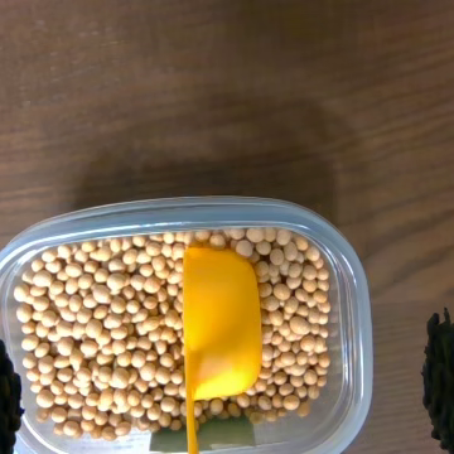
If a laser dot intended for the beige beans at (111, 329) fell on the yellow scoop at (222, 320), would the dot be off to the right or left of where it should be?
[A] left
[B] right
B
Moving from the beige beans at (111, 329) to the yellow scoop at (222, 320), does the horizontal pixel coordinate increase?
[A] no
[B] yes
B
